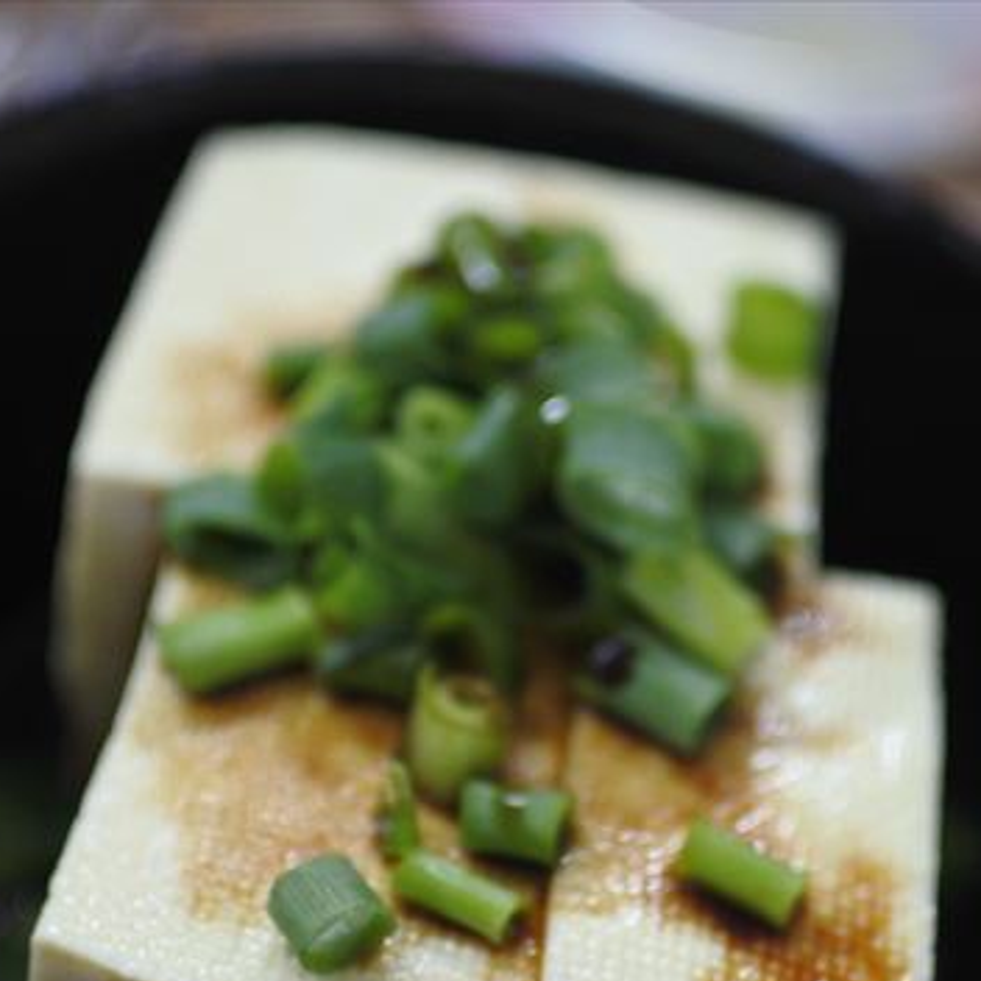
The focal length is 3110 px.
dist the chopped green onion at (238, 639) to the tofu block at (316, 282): 4 cm
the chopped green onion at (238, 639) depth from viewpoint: 20 cm
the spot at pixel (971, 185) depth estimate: 29 cm
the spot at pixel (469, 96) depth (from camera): 24 cm
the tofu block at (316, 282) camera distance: 23 cm
